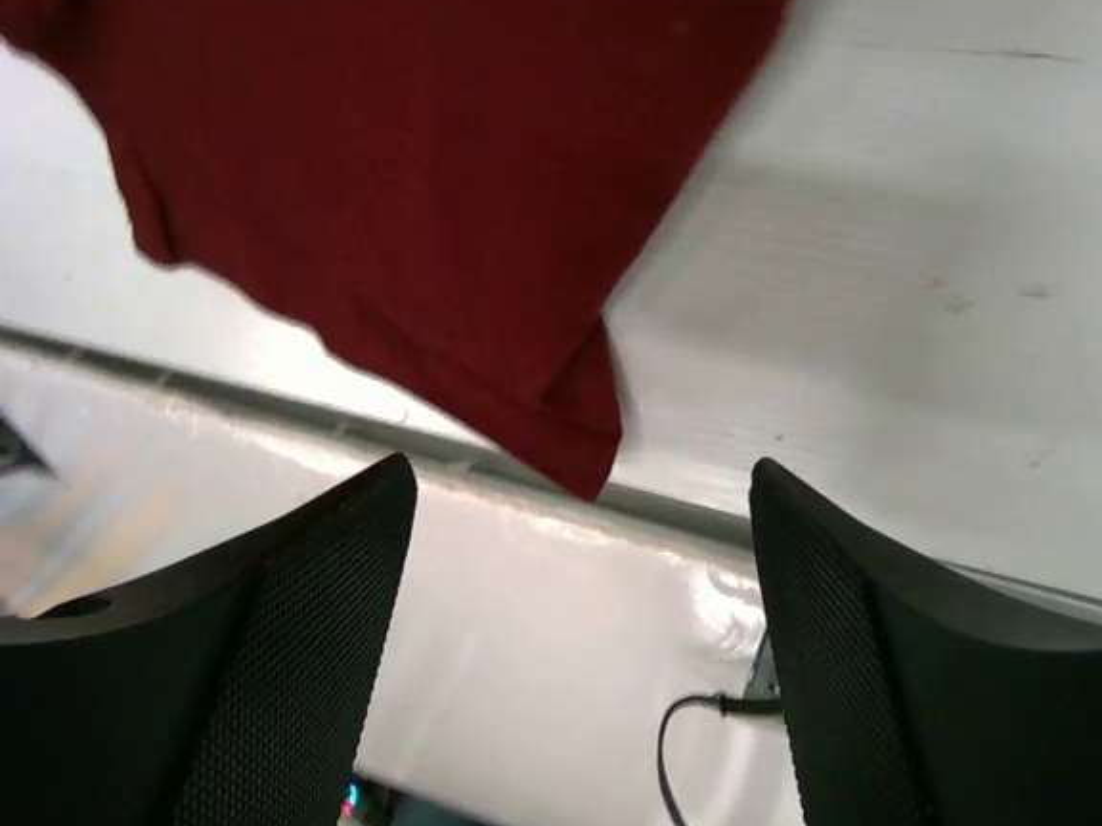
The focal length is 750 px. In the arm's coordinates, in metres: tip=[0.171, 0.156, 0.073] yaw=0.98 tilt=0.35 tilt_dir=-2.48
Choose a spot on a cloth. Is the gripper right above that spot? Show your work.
Cloth: at (418, 125)
Where the gripper would land: (671, 285)
Gap right in the image ≈ -0.064 m
Gap up in the image ≈ 0.036 m
Image right, in the arm's axes = (cos(yaw), sin(yaw)) = (cos(0.98), sin(0.98)) = (0.557, 0.830)
Image up, in the arm's axes = (-sin(yaw), cos(yaw)) = (-0.830, 0.557)
Move = gap right · image right + gap up · image up = -0.064 · (0.557, 0.830) + 0.036 · (-0.830, 0.557) = (-0.066, -0.033) m
Target = tip + move = (0.171, 0.156) + (-0.066, -0.033) = (0.105, 0.123) m
Length of the move = √((-0.066)² + (-0.033)²) = 0.074 m
Lined up (within 0.02 m)? 0.074 ≥ 0.02, so no
